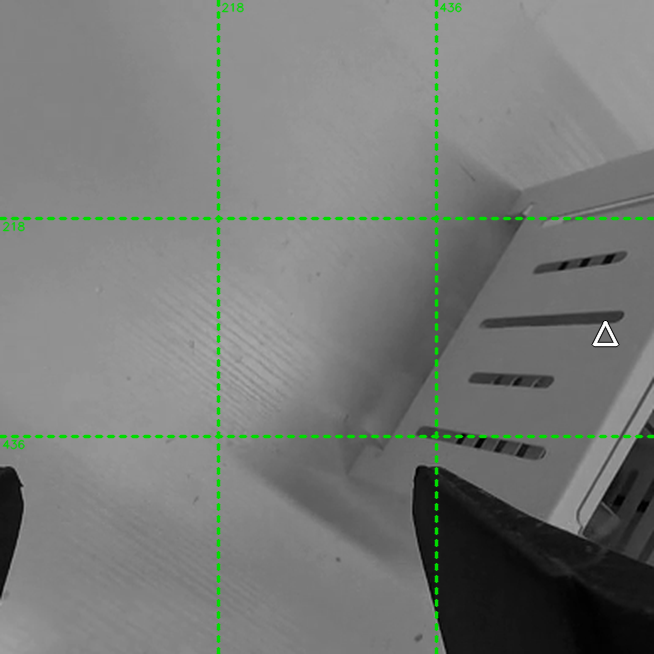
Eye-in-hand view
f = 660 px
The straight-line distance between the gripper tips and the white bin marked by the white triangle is 18.2 cm.
